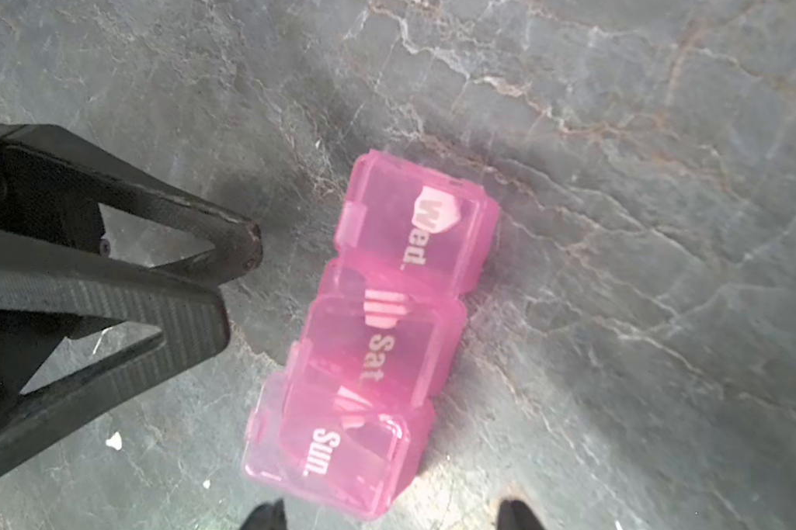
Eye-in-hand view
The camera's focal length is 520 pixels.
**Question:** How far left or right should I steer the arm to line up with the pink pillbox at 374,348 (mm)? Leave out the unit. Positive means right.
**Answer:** -5

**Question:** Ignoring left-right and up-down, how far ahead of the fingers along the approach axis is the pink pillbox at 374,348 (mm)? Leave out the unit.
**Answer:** 49

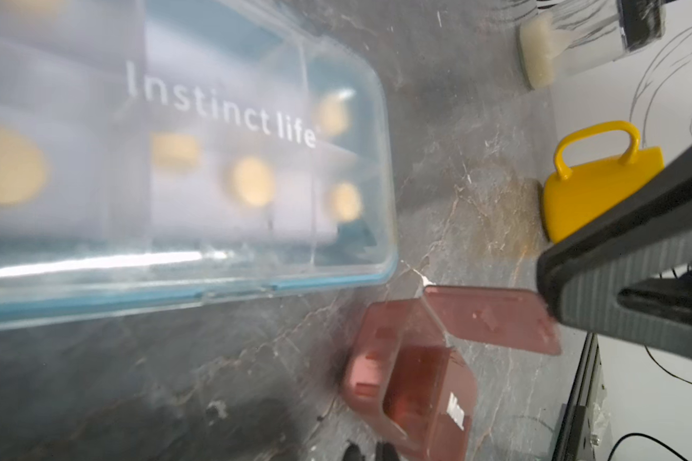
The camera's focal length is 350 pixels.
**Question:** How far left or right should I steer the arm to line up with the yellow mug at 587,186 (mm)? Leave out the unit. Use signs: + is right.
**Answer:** 205

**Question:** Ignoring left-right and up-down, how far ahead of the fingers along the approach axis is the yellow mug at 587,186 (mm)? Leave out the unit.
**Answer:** 257

